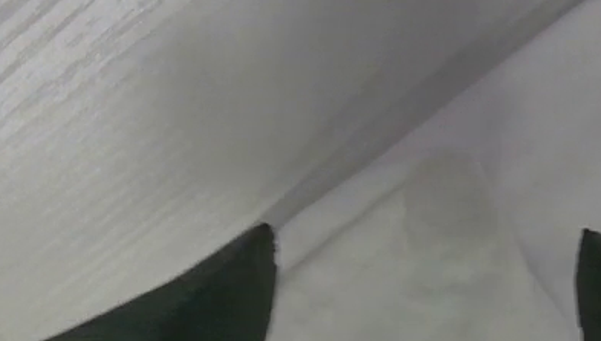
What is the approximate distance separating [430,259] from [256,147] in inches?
2.31

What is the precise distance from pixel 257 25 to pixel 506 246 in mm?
93

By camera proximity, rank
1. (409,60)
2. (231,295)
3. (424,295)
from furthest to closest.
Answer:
(424,295)
(409,60)
(231,295)

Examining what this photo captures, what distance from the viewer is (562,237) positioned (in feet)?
0.614

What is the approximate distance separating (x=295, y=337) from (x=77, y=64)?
9.1cm

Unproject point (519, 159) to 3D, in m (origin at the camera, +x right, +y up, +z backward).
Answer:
(0.061, 0.003, -0.179)

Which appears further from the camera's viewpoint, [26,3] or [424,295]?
[424,295]

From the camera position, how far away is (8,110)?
0.169 m

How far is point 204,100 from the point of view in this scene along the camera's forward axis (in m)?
0.170

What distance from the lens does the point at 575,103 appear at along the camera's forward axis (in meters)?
0.174

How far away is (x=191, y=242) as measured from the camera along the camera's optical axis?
7.15 inches

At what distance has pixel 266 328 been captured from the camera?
144 millimetres

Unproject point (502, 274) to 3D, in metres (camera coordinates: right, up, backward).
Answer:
(0.060, -0.031, -0.190)

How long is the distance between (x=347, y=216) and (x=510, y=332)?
0.065 m

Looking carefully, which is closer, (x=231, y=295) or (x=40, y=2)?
(x=231, y=295)

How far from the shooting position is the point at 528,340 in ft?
0.648

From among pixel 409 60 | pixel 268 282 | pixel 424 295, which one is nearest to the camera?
pixel 268 282

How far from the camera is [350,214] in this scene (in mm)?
181

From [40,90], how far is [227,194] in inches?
1.93

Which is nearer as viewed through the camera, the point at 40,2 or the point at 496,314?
the point at 40,2

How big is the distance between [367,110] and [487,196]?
0.043 meters

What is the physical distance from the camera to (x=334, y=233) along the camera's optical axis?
18.3cm

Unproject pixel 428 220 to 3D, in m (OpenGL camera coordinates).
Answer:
(0.036, -0.014, -0.183)
